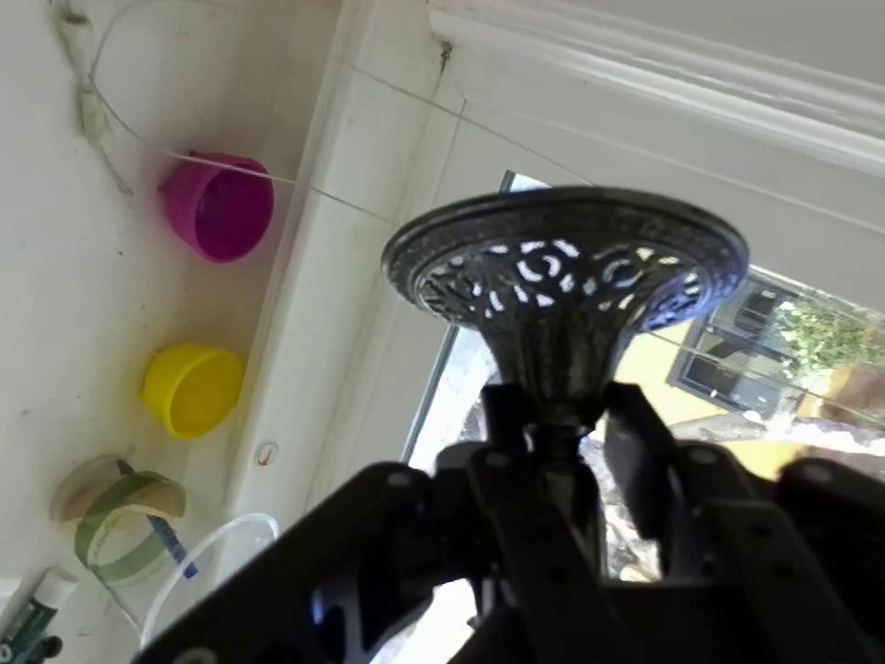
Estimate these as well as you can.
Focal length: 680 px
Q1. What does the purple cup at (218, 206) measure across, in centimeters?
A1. 6.3 cm

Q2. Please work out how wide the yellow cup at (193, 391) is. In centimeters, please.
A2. 5.9 cm

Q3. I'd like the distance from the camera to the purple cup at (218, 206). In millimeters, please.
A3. 391 mm

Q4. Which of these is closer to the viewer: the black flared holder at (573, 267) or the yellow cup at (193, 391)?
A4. the black flared holder

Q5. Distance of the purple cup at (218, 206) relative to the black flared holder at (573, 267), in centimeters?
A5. 29.6 cm

